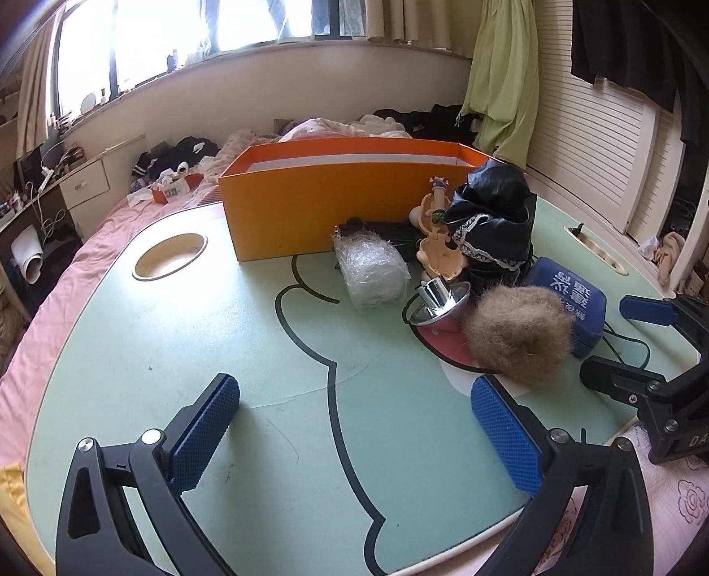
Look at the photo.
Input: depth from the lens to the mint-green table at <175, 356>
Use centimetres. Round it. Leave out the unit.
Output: 13
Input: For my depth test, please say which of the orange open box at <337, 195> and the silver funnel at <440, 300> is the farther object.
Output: orange open box
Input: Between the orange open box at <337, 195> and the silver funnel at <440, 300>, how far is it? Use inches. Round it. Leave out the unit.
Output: 4
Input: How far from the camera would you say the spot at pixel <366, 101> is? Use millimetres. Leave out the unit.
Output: 1158
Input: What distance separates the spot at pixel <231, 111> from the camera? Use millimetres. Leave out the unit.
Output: 1083
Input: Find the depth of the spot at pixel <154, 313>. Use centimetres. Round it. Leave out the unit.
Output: 15
